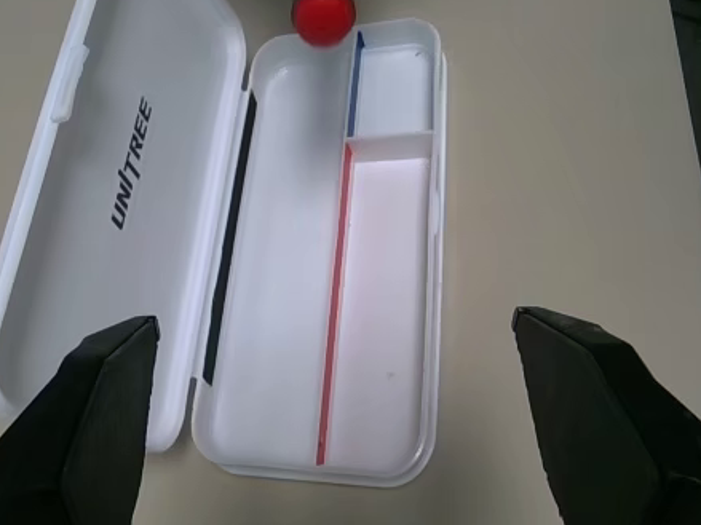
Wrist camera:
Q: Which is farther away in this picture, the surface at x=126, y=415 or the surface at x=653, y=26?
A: surface at x=653, y=26
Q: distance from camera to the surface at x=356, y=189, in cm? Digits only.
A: 26.8
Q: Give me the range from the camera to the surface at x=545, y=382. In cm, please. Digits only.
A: 11.0
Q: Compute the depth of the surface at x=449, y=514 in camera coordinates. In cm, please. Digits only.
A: 20.6
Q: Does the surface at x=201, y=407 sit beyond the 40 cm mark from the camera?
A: nope
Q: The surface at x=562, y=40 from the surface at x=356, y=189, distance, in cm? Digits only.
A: 11.0
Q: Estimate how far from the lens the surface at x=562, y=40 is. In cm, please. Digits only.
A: 28.6
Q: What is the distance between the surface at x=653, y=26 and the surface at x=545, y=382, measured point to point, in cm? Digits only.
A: 22.5
